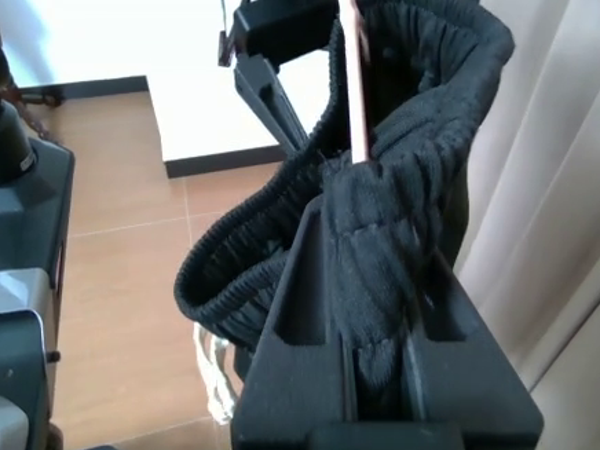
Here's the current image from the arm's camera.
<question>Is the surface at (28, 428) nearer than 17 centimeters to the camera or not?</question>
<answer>no</answer>
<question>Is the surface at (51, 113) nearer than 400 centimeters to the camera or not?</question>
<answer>yes</answer>
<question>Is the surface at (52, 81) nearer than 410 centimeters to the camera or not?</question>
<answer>yes</answer>
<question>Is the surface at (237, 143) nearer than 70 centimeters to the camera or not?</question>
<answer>no</answer>
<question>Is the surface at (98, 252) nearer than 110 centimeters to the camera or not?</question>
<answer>no</answer>
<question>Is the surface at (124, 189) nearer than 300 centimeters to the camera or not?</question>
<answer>yes</answer>
